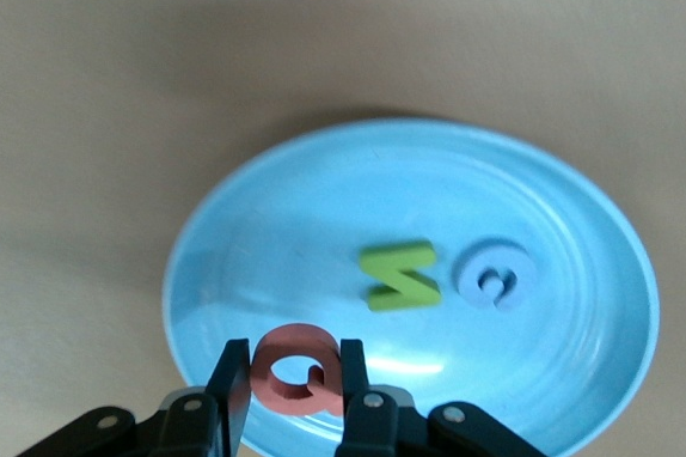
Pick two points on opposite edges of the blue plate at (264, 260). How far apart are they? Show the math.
Physical size: about 17.8 cm
Edge pixels: (186, 225), (657, 322)
Apparent size = sqrt((657 - 186)^2 + (322 - 225)^2) = 481 px
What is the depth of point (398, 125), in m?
0.152
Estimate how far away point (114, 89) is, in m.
0.179
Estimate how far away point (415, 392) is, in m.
0.224
